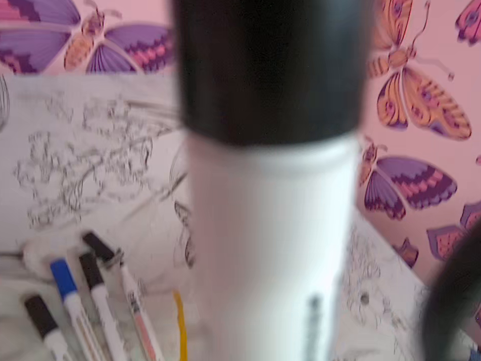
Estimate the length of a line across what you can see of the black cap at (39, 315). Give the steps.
Actual size ≈ 3.4 cm
Edge pixels: (29, 296), (49, 332)
Size in pixels = √((49 - 29)² + (332 - 296)²) = 41 px
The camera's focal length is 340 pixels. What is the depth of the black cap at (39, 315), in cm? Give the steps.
Distance = focal length × actual size / size in pixels = 340 × 3.4 / 41 = 28.2 cm
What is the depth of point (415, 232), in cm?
67.8
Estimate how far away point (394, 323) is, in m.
0.526
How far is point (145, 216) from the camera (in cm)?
41.6
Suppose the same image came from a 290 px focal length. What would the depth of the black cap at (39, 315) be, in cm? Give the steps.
Distance = focal length × actual size / size in pixels = 290 × 3.4 / 41 = 24.0 cm
